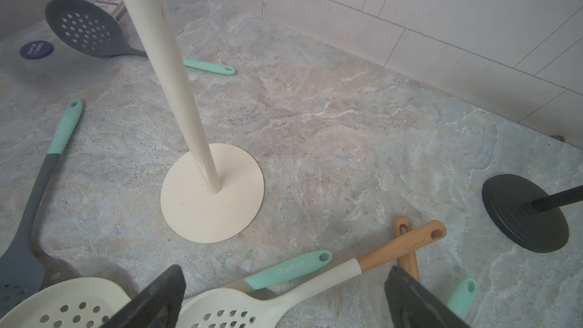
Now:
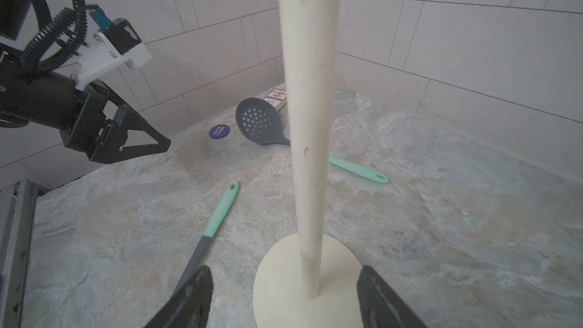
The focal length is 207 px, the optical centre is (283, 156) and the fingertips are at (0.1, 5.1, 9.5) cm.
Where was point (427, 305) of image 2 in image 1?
[259, 145]
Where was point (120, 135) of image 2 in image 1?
out of view
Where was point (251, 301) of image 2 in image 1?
[121, 188]
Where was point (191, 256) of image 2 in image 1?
[38, 176]
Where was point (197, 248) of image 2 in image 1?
[42, 167]
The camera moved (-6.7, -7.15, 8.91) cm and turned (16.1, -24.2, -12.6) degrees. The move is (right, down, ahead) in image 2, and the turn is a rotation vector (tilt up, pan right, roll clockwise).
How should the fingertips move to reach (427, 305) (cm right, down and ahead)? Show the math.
Same point in image 1: (259, 145)
Lens distortion: small, but non-square pixels can throw off triangulation
Estimated depth ≈ 23.4 cm
Right of the camera ≈ 16.4 cm
Down from the camera ≈ 15.8 cm
From the fingertips = (right, down, depth) - fingertips = (16.4, 15.8, 23.4) - (0.1, 5.1, 9.5) = (16.3, 10.7, 13.9) cm
Would closing now pinch that exact spot? no
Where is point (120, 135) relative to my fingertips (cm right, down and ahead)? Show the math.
Same point in image 1: out of view, so can't triangulate
Estimated depth ≈ 25.7 cm
Right of the camera ≈ -20.2 cm
Down from the camera ≈ -2.4 cm
From the fingertips = (right, down, depth) - fingertips = (-20.2, -2.4, 25.7) - (0.1, 5.1, 9.5) = (-20.3, -7.5, 16.2) cm
Would closing now pinch that exact spot? no
